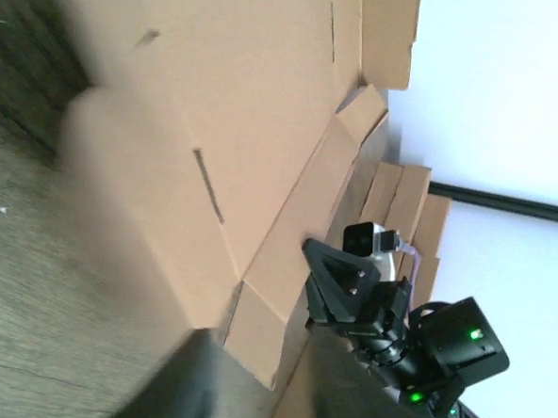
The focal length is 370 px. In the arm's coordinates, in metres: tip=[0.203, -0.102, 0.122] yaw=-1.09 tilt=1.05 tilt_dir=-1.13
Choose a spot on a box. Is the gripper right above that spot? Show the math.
Box: pixel (211, 138)
Spot straight below the gripper: (9, 235)
Gap right in the picture ≈ 0.125 m
Gap up in the picture ≈ 0.010 m
Picture right, in the arm's axes = (cos(yaw), sin(yaw)) = (cos(-1.09), sin(-1.09)) = (0.462, -0.887)
Picture up, in the arm's axes = (-sin(yaw), cos(yaw)) = (0.887, 0.462)
Move = gap right · picture right + gap up · picture up = 0.125 · (0.462, -0.887) + 0.010 · (0.887, 0.462) = (0.067, -0.106) m
New position = tip + move = (0.203, -0.102) + (0.067, -0.106) = (0.270, -0.208) m
Distance to move = √(0.067² + (-0.106)²) = 0.125 m
Lined up (within 0.02 m)? 0.125 ≥ 0.02, so no
